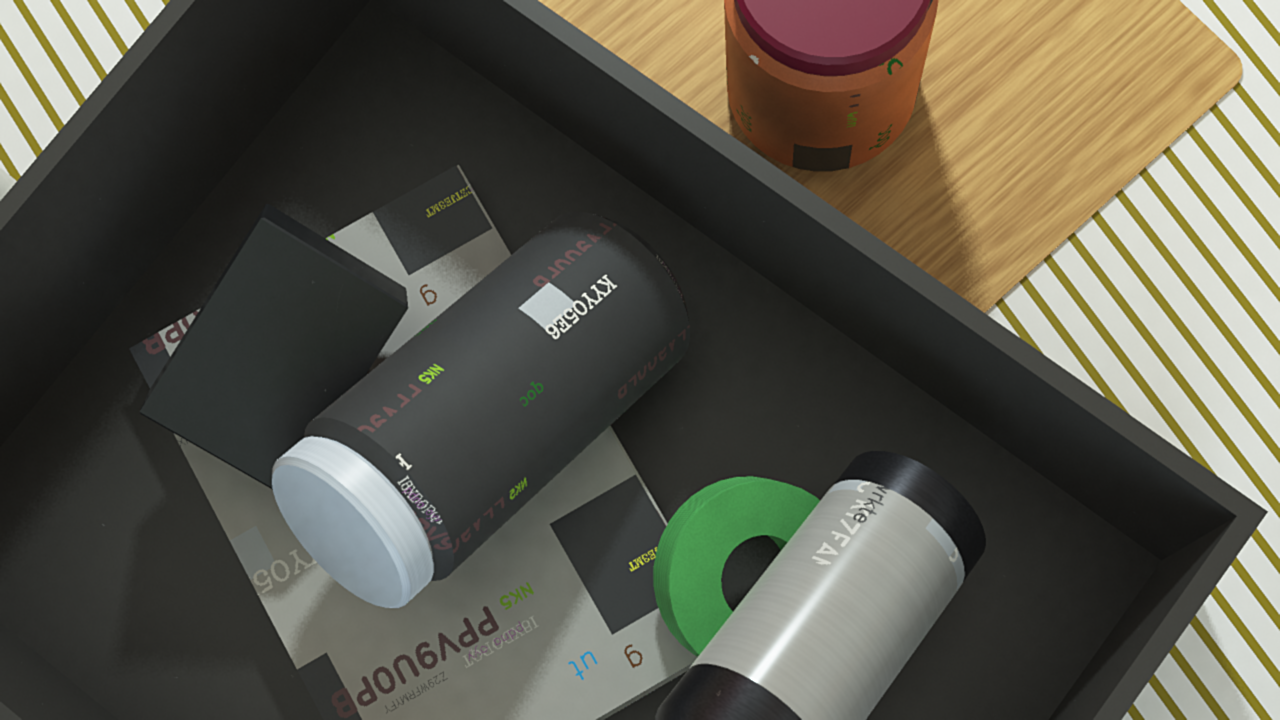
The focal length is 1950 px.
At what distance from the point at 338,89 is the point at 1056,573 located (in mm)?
343

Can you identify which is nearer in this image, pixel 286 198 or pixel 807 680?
pixel 807 680

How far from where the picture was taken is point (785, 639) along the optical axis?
62.8 centimetres

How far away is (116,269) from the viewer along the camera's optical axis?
0.759m

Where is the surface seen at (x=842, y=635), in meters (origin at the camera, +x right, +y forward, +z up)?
(0.065, 0.631, -0.089)

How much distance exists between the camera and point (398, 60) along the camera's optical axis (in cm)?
79.6

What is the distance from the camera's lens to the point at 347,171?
0.787 m

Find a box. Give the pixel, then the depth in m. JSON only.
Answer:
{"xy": [274, 345], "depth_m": 0.693}

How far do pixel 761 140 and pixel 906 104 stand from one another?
59 millimetres

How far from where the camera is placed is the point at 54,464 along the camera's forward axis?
2.514ft

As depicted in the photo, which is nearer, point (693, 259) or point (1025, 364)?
point (1025, 364)

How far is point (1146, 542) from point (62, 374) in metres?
0.425

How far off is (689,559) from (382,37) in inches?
10.26

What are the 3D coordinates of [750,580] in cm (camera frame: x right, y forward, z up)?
(4.2, 74.1, -8.4)

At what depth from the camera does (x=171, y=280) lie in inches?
30.73

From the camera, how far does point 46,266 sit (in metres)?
0.709

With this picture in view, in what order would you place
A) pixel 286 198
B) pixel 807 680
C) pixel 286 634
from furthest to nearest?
pixel 286 198 > pixel 286 634 > pixel 807 680

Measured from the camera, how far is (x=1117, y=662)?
649 millimetres
